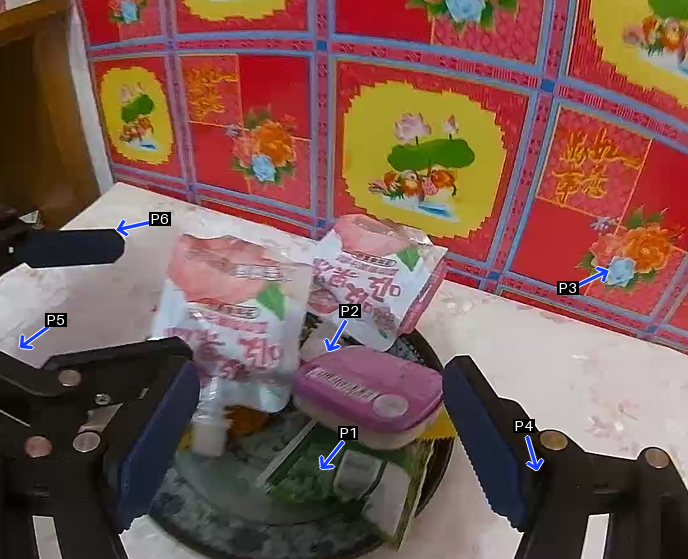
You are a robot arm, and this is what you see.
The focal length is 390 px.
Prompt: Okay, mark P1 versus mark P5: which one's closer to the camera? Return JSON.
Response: {"answer": "mark P1"}

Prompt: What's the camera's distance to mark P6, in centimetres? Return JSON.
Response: {"answer_cm": 32.1}

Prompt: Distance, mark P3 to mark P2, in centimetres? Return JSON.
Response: {"answer_cm": 20.7}

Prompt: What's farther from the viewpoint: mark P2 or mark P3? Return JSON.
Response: {"answer": "mark P3"}

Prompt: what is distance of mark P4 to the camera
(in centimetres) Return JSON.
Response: {"answer_cm": 6.9}

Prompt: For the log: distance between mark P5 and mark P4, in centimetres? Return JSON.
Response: {"answer_cm": 30.9}

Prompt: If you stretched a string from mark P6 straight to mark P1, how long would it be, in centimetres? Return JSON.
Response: {"answer_cm": 29.3}

